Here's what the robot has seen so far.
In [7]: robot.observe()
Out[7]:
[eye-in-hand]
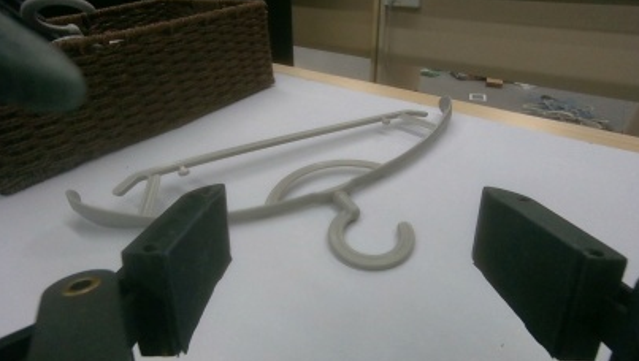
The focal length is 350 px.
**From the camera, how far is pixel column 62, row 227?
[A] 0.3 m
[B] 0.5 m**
A

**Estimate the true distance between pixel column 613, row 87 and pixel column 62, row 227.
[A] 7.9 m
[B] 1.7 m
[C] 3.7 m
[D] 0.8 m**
B

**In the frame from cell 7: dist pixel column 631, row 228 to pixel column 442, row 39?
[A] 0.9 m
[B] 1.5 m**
B

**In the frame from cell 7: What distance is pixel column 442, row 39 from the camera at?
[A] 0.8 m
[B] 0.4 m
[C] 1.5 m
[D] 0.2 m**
C

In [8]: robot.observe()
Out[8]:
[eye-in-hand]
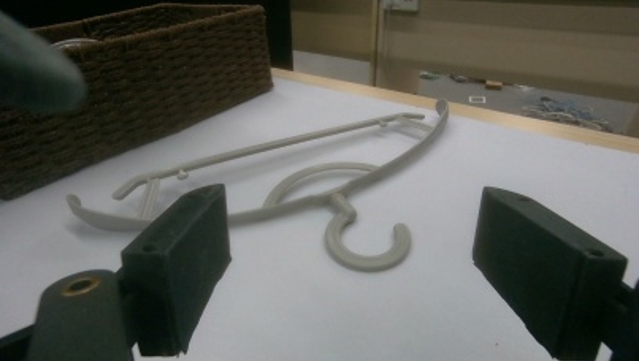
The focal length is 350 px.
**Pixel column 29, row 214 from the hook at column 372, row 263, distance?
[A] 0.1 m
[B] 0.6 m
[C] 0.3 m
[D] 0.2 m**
C

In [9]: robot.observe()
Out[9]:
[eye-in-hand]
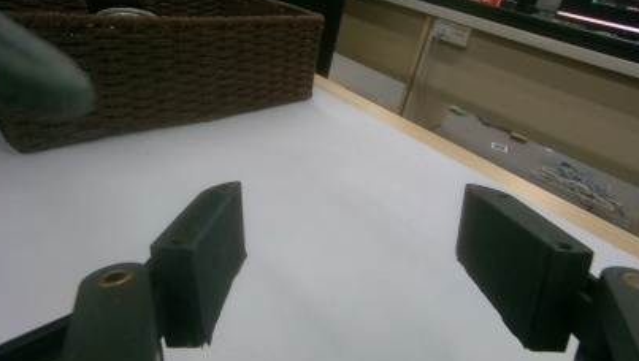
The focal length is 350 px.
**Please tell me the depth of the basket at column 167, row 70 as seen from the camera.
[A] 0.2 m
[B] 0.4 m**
B

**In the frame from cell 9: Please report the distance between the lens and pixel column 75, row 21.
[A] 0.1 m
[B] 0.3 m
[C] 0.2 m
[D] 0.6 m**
B

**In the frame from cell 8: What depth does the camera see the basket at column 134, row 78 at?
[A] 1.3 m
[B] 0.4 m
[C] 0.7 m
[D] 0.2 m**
B

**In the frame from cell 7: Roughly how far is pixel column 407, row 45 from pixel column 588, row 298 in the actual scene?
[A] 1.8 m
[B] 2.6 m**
A

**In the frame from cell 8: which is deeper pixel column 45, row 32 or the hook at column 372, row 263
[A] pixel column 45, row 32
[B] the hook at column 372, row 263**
A

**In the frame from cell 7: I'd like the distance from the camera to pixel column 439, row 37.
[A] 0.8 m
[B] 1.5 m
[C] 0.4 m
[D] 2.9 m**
B

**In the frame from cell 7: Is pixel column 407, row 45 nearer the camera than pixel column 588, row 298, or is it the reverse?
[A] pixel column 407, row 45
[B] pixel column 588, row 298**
B

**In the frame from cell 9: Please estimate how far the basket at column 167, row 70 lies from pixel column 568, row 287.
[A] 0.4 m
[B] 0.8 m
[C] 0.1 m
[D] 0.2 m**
A

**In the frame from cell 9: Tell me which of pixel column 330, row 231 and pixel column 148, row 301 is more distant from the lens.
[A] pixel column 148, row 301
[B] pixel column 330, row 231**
B

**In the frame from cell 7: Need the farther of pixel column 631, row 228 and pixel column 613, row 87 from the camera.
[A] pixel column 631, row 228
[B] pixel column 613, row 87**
B

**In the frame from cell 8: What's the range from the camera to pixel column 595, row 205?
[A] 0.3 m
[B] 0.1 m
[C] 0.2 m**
A

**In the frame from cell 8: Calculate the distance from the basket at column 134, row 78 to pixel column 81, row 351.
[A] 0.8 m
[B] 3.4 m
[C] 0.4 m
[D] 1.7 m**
C

